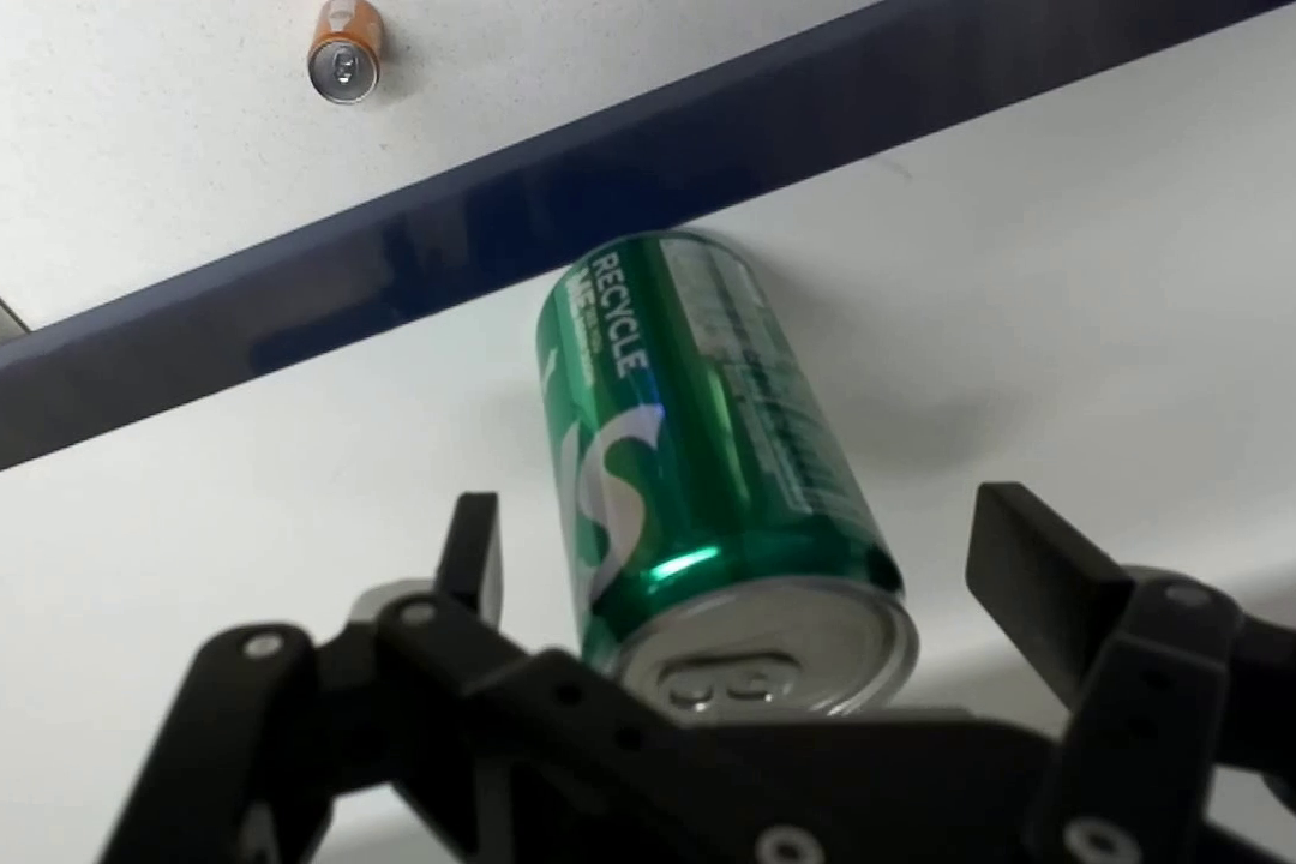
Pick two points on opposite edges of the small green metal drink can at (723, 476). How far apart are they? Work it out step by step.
Actual size ≈ 5.4 cm
Opposite edges: (559, 501), (846, 458)
Size in pixels = √((846 - 559)² + (501 - 458)²) = 290 px
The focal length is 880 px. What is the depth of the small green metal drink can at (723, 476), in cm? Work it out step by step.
Distance from the camera = focal length × actual size / size in pixels = 880 × 5.4 / 290 = 16.4 cm
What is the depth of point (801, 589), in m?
0.138
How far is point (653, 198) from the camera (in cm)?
21.8
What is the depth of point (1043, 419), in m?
0.255
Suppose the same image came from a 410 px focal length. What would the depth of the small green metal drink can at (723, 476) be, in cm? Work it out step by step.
Distance from the camera = focal length × actual size / size in pixels = 410 × 5.4 / 290 = 7.6 cm
